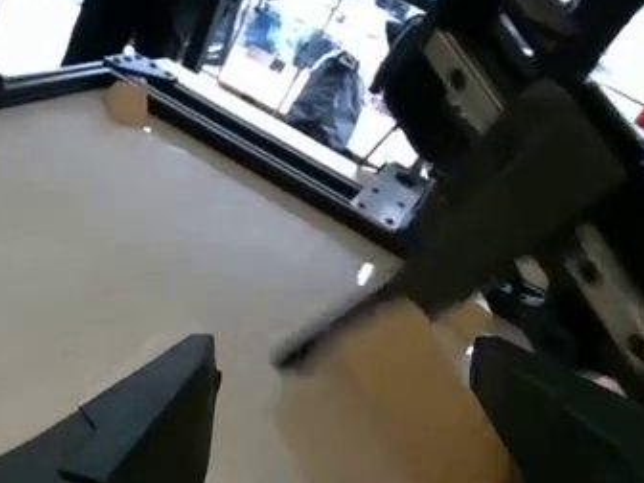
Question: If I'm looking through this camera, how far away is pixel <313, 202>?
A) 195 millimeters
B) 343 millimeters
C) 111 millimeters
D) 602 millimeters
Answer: D

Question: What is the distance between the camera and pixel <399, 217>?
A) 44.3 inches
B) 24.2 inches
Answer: B

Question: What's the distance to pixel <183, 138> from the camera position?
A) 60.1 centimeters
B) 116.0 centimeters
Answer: A

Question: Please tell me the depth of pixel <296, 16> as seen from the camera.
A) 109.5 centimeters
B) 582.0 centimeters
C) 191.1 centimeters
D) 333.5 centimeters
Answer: D

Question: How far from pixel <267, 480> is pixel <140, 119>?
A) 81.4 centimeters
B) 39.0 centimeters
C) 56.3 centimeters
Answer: B

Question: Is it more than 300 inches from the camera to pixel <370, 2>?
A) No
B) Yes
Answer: A

